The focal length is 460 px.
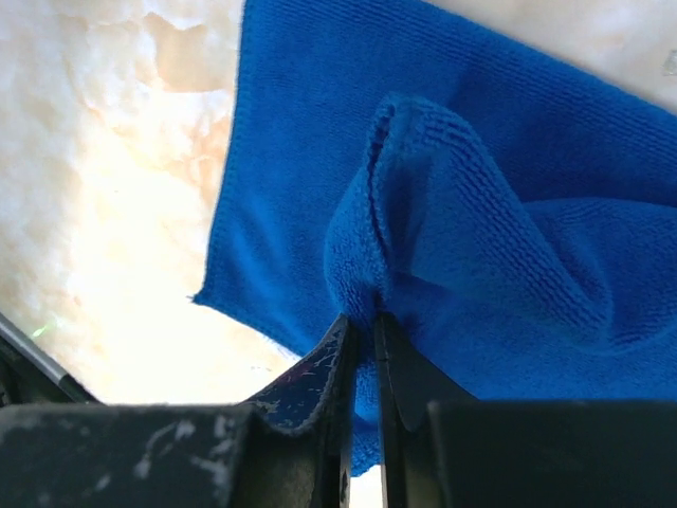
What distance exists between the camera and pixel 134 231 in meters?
0.245

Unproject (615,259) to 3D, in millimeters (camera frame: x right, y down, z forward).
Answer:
(82, 2, 128)

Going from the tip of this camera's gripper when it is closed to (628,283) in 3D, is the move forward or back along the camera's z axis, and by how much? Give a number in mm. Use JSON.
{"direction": "back", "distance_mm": 20}

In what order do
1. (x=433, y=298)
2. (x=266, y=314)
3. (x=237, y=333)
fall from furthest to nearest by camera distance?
(x=237, y=333) → (x=266, y=314) → (x=433, y=298)

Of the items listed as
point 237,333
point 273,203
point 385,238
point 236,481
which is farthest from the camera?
point 237,333

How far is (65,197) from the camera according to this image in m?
0.259

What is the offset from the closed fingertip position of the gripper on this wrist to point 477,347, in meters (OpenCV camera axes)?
(0.041, 0.013, 0.016)

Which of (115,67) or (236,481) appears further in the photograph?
(115,67)

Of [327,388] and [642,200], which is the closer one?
[327,388]

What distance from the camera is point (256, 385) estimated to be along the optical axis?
248 millimetres

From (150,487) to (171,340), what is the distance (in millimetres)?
249

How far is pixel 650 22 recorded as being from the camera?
118 mm

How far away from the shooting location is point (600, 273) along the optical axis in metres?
0.129

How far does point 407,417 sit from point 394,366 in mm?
30

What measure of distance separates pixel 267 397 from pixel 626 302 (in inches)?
4.36

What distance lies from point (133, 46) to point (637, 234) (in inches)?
8.11

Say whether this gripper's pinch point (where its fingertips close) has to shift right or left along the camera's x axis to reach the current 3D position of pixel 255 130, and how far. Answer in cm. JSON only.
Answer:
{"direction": "left", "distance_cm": 4.2}

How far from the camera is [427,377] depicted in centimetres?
8.8

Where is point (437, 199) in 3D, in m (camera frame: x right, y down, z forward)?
(0.026, -0.014, 0.120)

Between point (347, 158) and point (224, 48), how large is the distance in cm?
6.6

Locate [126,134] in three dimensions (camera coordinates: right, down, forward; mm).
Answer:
(-98, -55, 222)

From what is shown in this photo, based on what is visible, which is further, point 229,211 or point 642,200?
point 229,211

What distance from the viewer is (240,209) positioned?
198 mm

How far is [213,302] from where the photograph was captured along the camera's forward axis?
0.218 meters

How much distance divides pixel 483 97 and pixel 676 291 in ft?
0.266

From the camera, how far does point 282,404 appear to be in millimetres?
76

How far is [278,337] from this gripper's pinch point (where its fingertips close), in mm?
77
